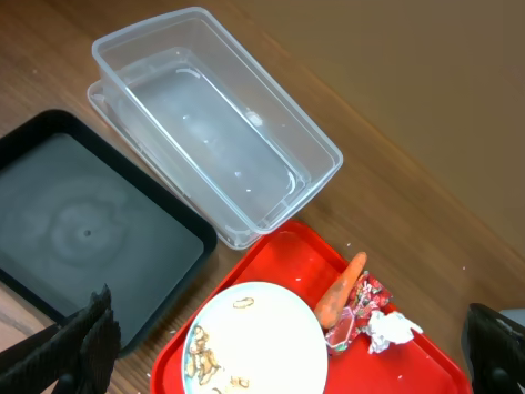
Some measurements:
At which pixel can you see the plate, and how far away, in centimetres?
(262, 339), 45.9 cm

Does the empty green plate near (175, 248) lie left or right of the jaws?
no empty green plate in view

